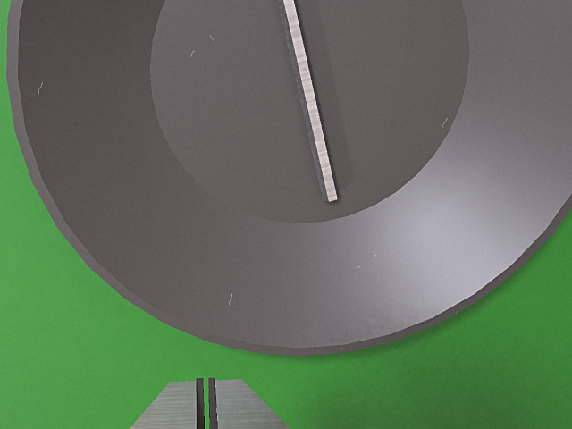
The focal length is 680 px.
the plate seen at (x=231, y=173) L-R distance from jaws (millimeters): right 10
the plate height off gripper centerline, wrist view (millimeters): up 4
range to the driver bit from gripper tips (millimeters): 119
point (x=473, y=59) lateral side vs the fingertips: right
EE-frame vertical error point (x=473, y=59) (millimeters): up 39
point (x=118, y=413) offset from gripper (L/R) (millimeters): left 31
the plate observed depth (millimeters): 219
